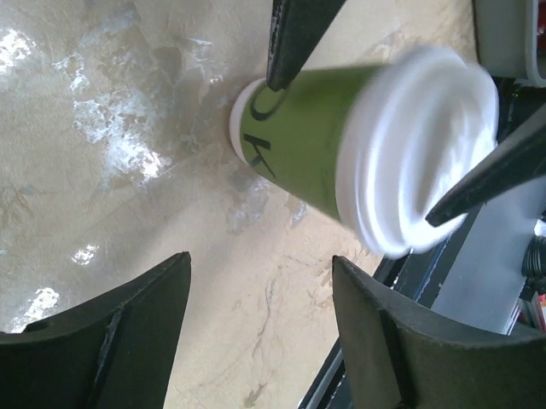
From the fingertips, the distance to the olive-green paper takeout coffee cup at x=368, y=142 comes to 0.07m.
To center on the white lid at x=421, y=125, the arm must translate right.
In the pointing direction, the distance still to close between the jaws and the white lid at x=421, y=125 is 0.02m.
